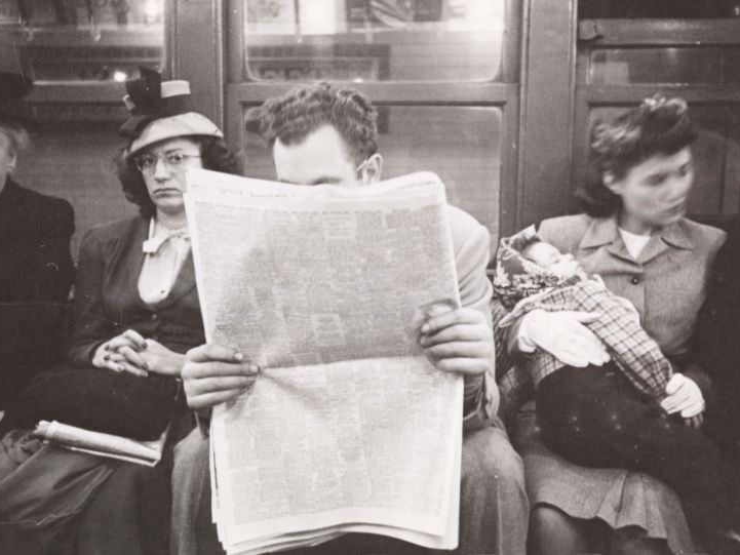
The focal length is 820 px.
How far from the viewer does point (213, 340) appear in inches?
59.2

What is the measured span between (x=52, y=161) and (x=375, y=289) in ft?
5.43

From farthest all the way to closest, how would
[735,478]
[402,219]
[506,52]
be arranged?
[506,52] → [735,478] → [402,219]

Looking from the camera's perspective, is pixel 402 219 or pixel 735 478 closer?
pixel 402 219

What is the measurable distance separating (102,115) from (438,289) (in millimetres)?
1604

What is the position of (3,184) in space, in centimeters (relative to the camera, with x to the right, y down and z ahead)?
(-103, -26, 230)

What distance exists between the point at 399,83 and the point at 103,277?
1058 mm

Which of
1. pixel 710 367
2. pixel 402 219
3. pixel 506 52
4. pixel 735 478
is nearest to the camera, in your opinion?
pixel 402 219

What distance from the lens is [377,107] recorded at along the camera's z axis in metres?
2.57

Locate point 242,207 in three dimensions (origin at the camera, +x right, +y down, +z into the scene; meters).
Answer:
(-0.23, -0.12, 1.47)

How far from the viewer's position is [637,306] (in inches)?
86.6

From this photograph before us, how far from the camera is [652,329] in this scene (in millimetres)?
2190

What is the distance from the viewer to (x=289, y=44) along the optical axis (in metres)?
2.58

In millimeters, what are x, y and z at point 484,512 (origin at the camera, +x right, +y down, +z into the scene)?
(236, 482, 1681)

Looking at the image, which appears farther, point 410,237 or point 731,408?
point 731,408

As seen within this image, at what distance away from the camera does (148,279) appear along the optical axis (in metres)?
2.28

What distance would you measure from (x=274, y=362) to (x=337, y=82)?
1258mm

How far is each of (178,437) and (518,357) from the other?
0.88 meters

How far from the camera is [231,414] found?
153 centimetres

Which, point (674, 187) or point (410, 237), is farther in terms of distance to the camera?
point (674, 187)

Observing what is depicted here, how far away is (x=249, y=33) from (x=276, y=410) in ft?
4.84

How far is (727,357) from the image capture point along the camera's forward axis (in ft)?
6.61

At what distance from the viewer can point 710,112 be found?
8.29 feet
